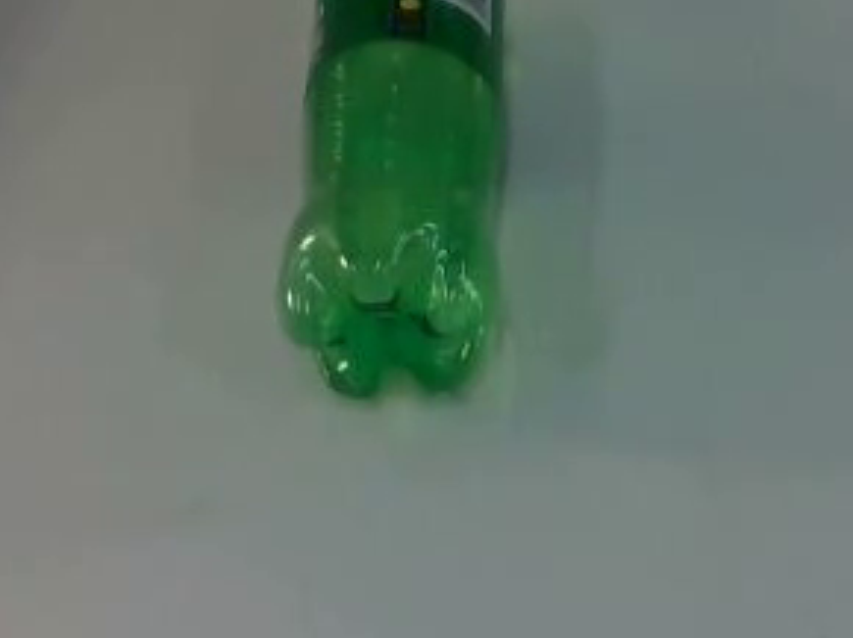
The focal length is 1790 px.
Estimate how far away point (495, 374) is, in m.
0.527
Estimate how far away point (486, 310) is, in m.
0.510
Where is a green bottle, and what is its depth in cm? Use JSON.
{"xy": [386, 274], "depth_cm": 48.9}
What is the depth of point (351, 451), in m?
0.509
